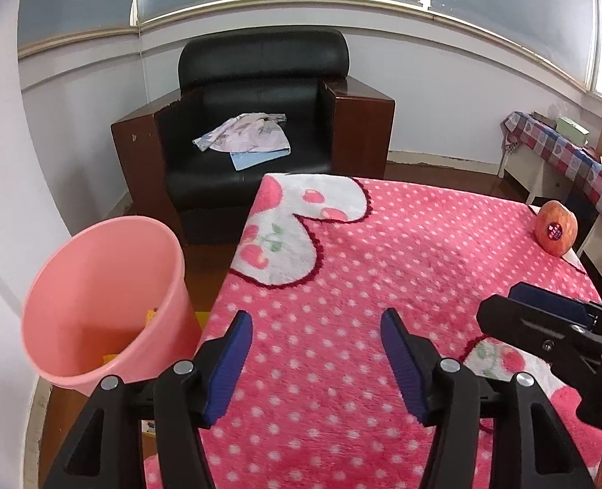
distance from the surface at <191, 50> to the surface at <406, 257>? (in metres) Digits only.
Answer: 1.325
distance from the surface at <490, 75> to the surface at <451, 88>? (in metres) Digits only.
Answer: 0.313
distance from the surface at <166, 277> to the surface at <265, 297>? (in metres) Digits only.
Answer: 0.155
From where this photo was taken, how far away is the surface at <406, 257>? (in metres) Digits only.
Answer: 0.278
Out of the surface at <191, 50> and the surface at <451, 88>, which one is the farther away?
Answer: surface at <451, 88>
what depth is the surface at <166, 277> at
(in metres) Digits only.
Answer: 0.311
